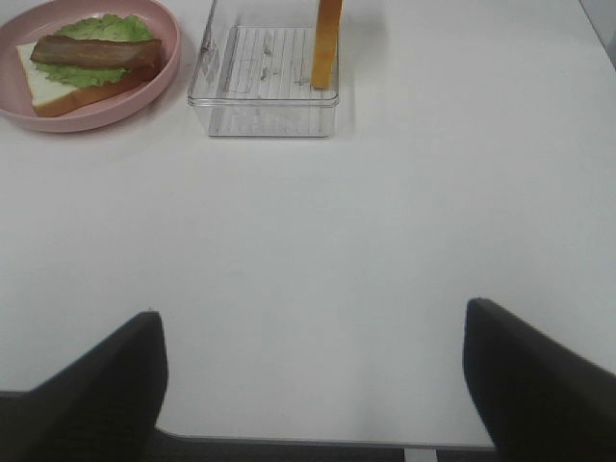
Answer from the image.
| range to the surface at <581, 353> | 0.326m |
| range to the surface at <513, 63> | 0.496m |
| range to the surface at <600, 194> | 0.400m |
